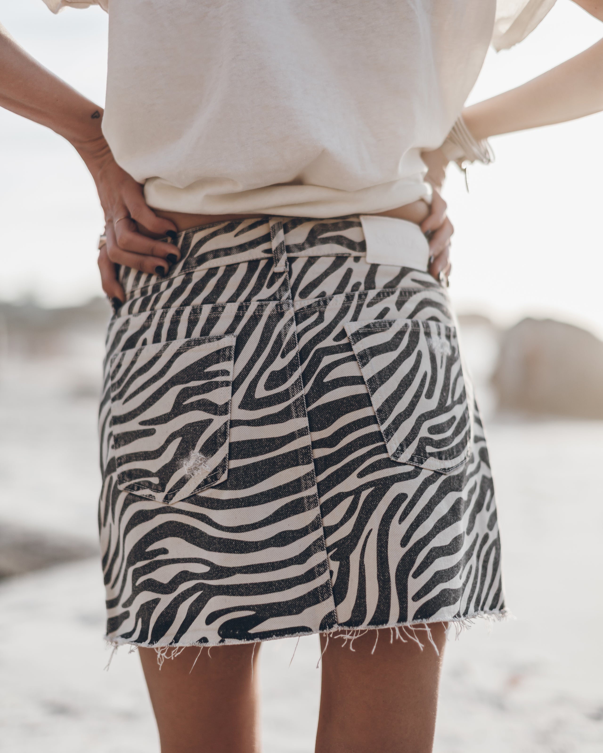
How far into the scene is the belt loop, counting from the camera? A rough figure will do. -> 849 millimeters.
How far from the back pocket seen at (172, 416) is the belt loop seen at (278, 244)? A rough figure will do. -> 191 millimeters.
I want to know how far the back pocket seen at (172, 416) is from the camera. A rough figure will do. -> 844 millimeters.
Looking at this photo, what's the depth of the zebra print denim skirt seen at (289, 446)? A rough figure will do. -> 818 millimeters.
